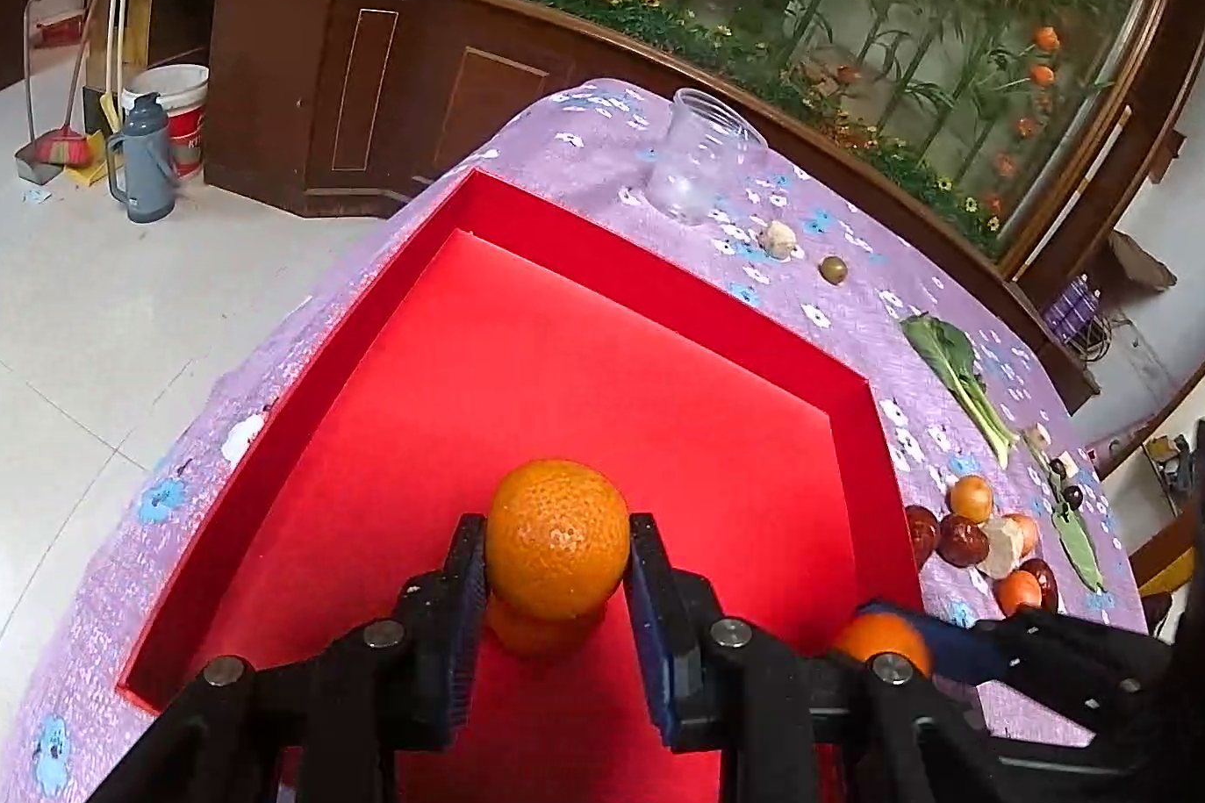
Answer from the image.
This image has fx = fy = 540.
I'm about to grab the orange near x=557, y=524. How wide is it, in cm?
Roughly 3 centimeters.

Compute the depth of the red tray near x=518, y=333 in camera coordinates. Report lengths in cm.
It's roughly 22 centimeters from the lens.

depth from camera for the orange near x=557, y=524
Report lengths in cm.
The orange near x=557, y=524 sits about 10 centimeters away.

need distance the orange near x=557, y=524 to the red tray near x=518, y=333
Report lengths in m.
Best guess: 0.13 meters.

